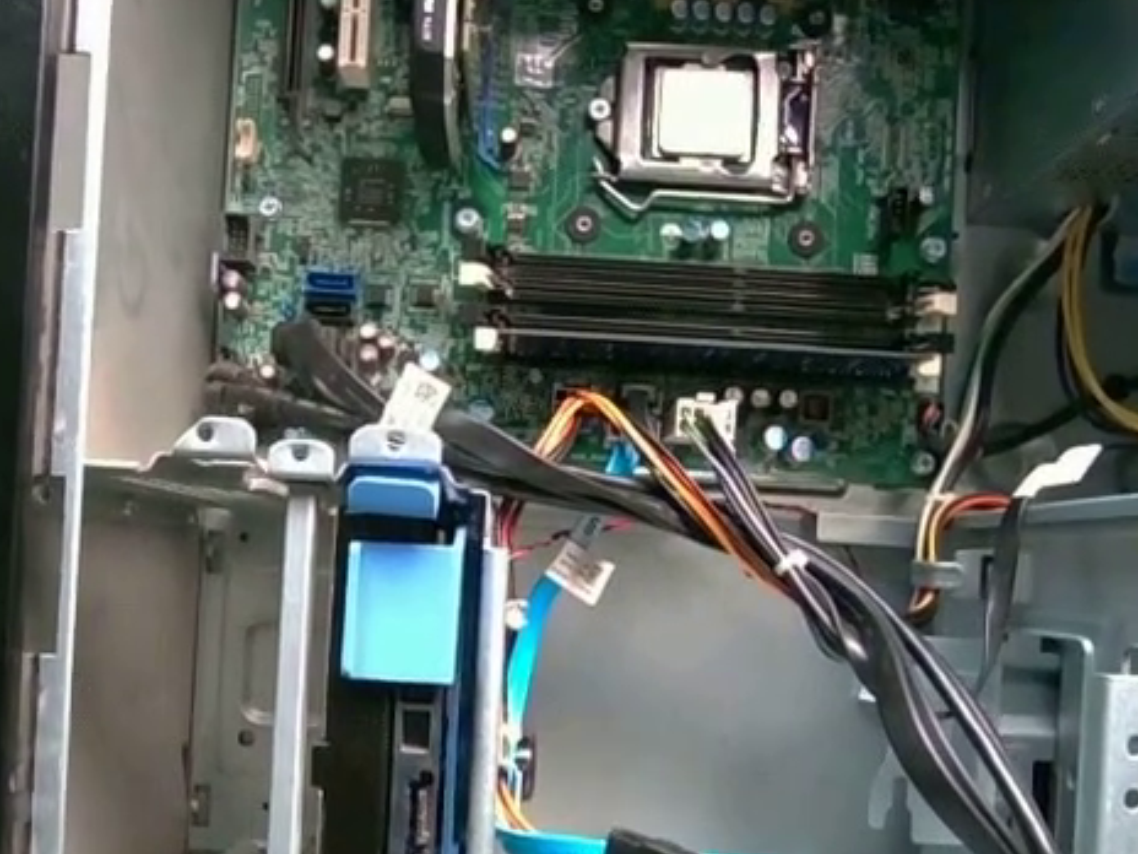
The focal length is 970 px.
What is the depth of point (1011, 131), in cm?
30.8
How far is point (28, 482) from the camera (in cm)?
16.8
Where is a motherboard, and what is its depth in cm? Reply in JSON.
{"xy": [658, 187], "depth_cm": 32.3}
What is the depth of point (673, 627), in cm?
34.4
